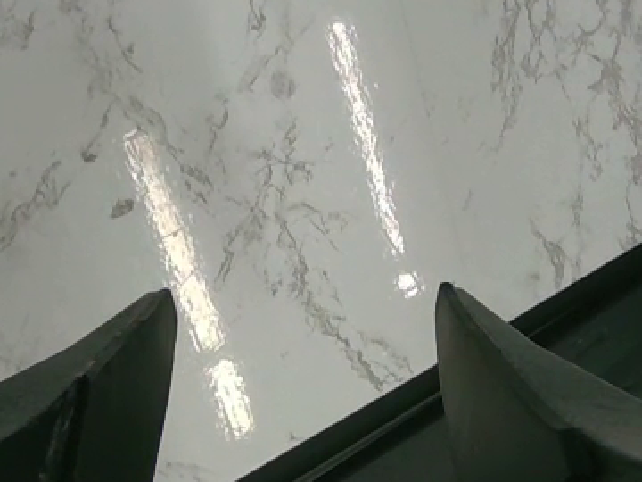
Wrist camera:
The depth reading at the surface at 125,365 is 4 inches.
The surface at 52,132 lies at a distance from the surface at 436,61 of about 8 inches.
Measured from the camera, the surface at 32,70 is 10 inches away.
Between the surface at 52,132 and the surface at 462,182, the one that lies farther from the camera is the surface at 462,182.
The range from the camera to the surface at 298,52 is 13 inches.
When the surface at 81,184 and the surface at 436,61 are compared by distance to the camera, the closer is the surface at 81,184.
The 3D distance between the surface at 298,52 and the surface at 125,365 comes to 10 inches.
